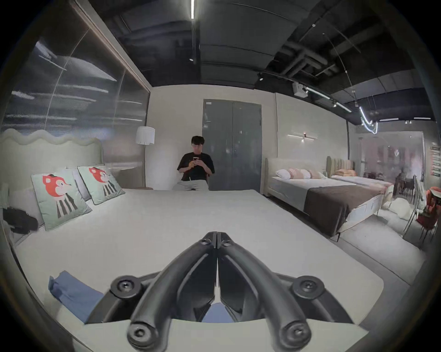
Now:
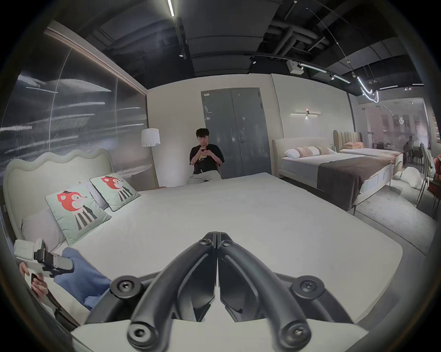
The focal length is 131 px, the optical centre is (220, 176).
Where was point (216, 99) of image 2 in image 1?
[217, 108]
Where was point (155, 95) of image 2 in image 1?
[159, 94]
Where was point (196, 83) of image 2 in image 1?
[201, 90]
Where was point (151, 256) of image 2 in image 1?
[124, 260]
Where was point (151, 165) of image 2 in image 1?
[141, 164]
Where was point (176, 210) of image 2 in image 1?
[157, 215]
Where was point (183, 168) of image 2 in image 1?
[172, 172]
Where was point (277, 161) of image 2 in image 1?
[267, 179]
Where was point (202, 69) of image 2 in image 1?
[209, 77]
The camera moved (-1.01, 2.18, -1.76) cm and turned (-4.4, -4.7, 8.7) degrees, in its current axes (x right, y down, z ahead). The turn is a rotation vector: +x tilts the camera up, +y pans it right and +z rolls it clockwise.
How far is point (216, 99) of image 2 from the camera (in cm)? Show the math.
Match in image 1: (217, 108)
Lens distortion: too large to triangulate
Estimated depth ≈ 274.3 cm
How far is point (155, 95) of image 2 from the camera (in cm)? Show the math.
Match in image 1: (159, 94)
Lens distortion: too large to triangulate
Estimated depth ≈ 262.1 cm
